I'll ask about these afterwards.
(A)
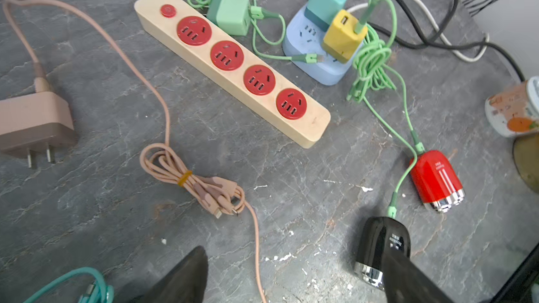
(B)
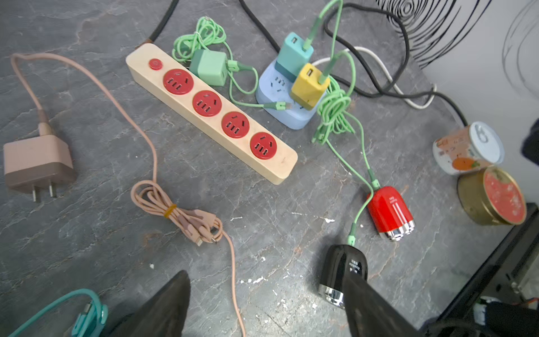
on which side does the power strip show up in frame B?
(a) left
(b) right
(a) left

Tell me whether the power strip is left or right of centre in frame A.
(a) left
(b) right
(a) left

